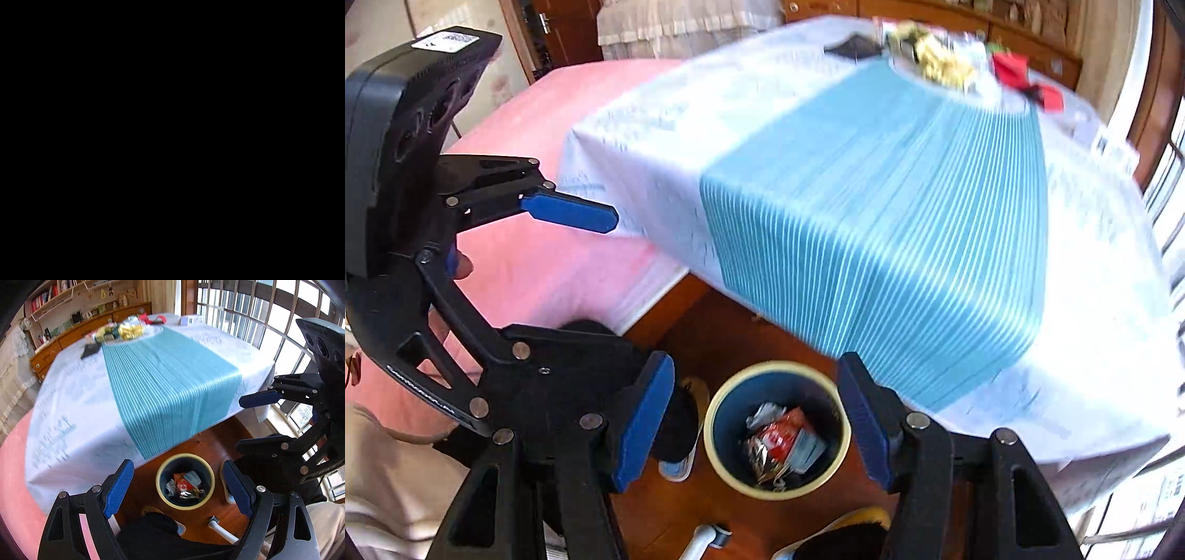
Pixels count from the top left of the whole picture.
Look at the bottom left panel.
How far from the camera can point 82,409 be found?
0.173m

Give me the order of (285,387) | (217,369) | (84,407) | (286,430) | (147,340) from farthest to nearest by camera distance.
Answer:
(286,430)
(147,340)
(217,369)
(84,407)
(285,387)

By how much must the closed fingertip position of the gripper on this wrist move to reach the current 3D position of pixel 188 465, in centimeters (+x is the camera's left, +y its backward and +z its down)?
(-4.9, -50.9, 15.1)

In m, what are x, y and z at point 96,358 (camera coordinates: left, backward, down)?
(0.214, -0.263, -0.182)

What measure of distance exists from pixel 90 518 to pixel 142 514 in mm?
746

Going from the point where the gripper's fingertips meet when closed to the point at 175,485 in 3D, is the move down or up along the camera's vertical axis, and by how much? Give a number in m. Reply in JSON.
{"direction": "down", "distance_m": 0.268}

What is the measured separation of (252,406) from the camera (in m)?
0.156

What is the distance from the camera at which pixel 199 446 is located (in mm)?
846

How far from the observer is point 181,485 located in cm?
63.5

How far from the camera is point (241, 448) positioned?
11.5 cm

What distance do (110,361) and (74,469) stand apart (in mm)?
234

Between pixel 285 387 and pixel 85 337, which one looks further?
pixel 85 337

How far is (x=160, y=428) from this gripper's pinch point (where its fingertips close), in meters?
0.080

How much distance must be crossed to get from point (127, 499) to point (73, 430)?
2.213 feet

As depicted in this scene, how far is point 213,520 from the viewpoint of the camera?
579mm

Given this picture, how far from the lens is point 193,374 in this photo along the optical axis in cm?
21.0

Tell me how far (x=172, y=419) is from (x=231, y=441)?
773 millimetres

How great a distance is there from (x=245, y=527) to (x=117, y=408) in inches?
34.72

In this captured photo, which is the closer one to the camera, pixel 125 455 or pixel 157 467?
pixel 125 455

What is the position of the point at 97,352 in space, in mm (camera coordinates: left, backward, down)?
(231, -283, -215)

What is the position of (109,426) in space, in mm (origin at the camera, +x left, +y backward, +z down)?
(90, -156, -2)

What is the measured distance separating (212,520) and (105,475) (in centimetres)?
64.4

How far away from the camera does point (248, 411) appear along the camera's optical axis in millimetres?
748

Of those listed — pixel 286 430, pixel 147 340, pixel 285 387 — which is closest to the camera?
pixel 285 387

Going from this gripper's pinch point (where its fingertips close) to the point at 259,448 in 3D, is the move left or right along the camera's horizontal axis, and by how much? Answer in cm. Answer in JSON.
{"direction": "right", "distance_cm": 7.2}

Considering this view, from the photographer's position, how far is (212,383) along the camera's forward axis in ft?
0.657

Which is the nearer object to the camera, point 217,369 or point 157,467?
point 217,369
